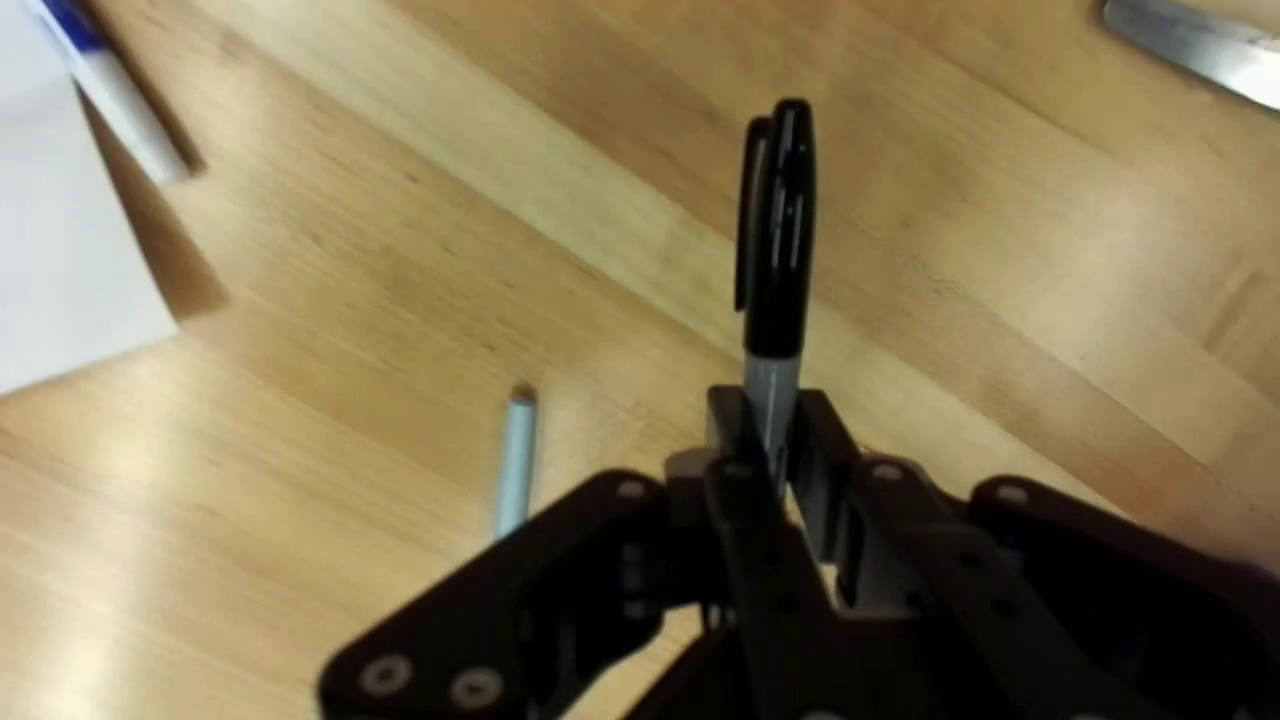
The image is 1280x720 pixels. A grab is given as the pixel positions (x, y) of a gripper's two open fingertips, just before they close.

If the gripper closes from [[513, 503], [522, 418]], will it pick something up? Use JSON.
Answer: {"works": false, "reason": "too_narrow"}

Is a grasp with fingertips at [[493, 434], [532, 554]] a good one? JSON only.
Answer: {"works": false, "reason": "finger_hits_object"}

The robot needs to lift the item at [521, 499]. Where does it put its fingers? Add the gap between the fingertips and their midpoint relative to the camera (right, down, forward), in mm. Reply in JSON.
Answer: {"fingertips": [[465, 451], [570, 464]], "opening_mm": 31, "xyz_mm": [-36, 29, 216]}

